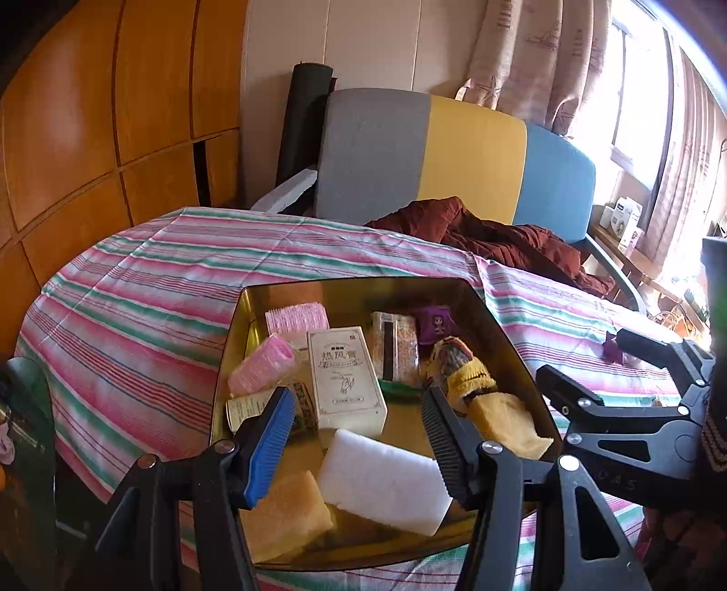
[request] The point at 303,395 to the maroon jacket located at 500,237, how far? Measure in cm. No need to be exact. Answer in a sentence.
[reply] In the real scene, the point at 303,395 and the maroon jacket located at 500,237 are separated by 60 cm, point to point.
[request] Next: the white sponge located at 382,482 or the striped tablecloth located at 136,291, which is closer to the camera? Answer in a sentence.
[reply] Looking at the white sponge located at 382,482 and the striped tablecloth located at 136,291, the camera sits closer to the white sponge.
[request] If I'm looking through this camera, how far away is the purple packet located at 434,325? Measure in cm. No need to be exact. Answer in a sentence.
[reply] Relative to the camera, the purple packet located at 434,325 sits at a depth of 31 cm.
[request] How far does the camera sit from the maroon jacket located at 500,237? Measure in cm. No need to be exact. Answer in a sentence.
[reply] In camera coordinates, the maroon jacket located at 500,237 has a depth of 60 cm.
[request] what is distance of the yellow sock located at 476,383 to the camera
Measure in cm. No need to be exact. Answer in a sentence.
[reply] Measured from the camera, the yellow sock located at 476,383 is 23 cm away.
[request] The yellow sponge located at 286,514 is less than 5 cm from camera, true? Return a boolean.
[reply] false
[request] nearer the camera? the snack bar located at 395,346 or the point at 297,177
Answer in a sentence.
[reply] When the snack bar located at 395,346 and the point at 297,177 are compared by distance to the camera, the closer is the snack bar located at 395,346.
